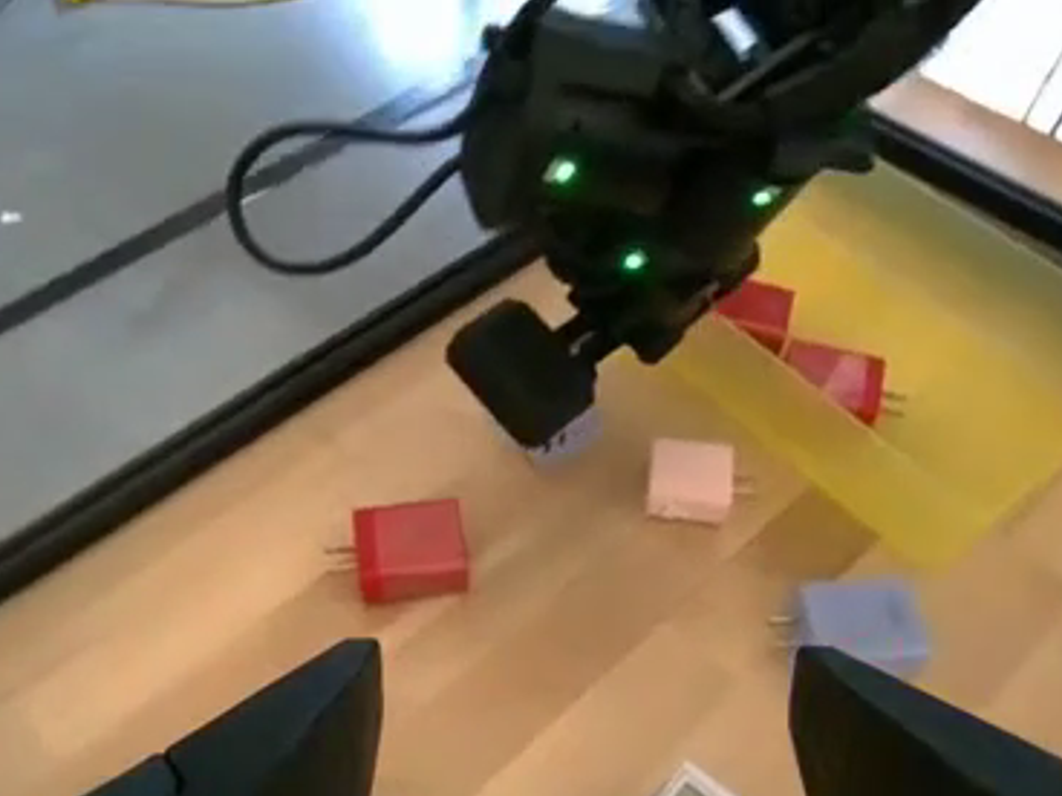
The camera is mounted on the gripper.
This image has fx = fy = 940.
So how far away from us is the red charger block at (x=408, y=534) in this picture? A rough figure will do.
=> About 47 cm from the camera.
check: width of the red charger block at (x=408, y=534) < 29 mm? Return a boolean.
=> False
